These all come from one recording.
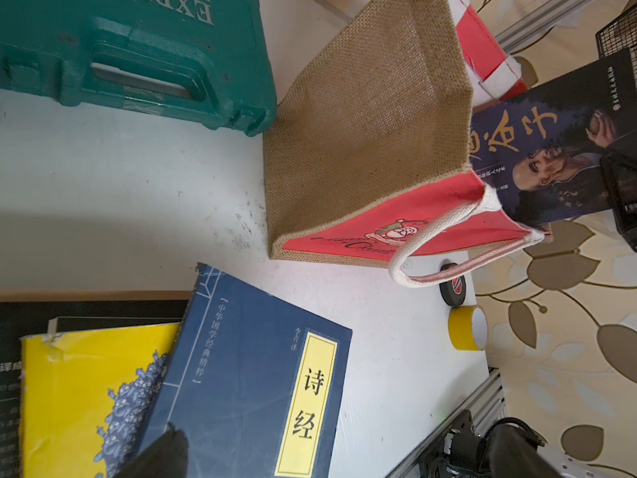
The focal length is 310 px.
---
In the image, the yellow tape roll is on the right.
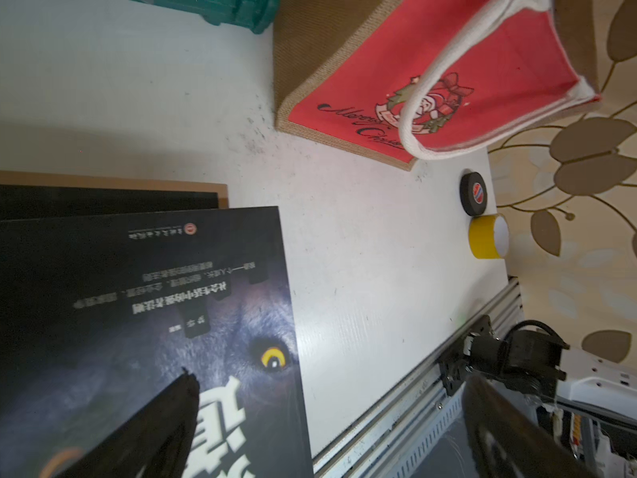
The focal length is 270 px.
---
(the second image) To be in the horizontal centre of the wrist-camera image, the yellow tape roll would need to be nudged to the left.
